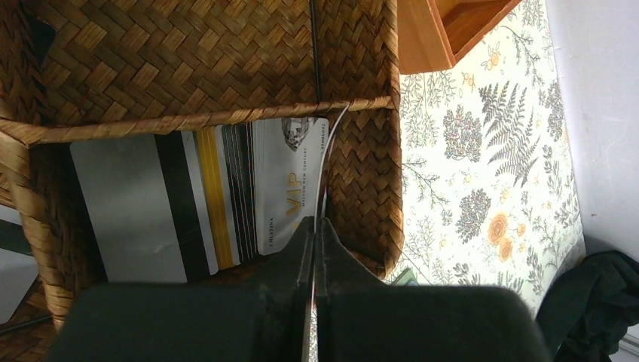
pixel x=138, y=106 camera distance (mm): 168
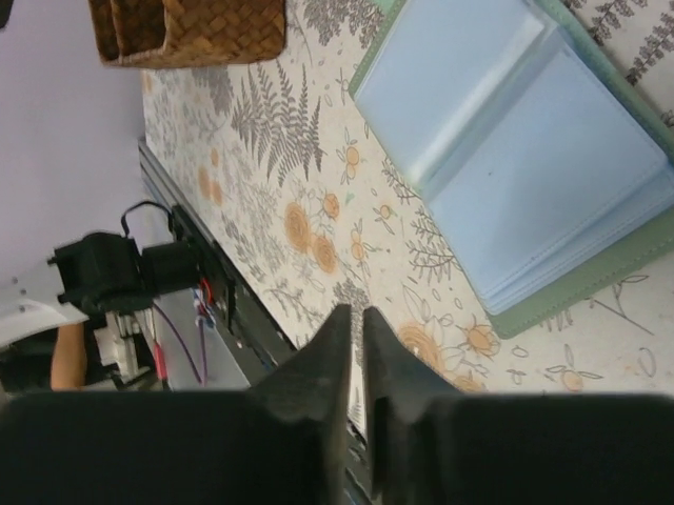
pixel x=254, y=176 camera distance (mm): 409
